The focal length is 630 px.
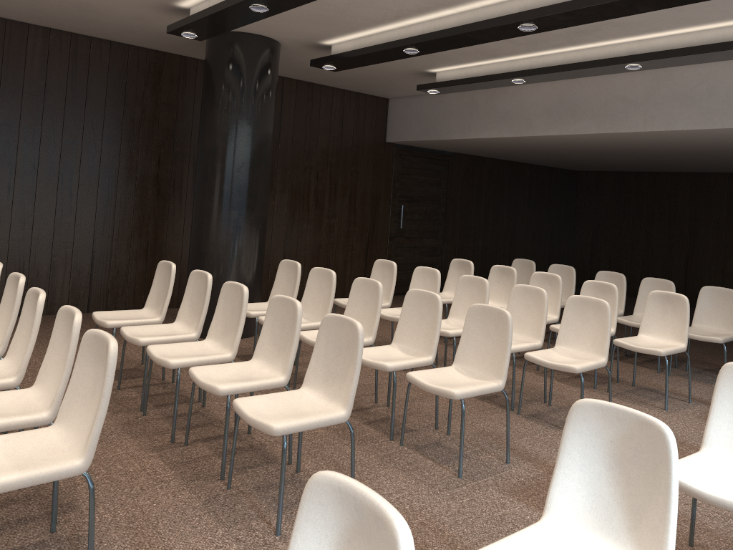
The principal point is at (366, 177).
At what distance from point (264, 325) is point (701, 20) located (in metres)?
4.15

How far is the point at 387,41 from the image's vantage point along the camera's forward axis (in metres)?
6.01

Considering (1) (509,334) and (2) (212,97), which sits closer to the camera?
(1) (509,334)

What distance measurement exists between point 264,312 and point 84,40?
12.8ft

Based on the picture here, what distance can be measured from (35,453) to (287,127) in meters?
6.64

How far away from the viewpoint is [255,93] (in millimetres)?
6512

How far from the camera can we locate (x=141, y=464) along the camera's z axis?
3.41 meters

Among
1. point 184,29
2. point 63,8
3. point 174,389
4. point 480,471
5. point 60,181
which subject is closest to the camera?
point 480,471

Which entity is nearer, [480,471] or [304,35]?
[480,471]

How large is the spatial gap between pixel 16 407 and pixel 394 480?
6.35 ft

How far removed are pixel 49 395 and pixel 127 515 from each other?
664 millimetres

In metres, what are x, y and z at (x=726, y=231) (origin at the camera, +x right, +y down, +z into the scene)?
(6.34, 0.94, 11.03)

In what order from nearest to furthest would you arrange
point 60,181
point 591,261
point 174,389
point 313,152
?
point 174,389
point 60,181
point 313,152
point 591,261

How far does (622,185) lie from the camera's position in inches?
496

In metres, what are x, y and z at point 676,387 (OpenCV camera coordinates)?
(2.86, 1.93, 5.80)

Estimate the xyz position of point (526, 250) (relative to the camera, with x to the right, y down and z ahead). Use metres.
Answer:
(3.14, 1.42, 12.32)

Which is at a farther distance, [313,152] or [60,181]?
[313,152]

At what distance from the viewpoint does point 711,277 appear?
11165 millimetres

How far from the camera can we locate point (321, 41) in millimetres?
6644

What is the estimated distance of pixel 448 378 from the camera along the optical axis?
153 inches

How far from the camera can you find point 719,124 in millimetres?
6123

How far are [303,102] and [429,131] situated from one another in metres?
1.90

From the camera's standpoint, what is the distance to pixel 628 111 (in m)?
6.86
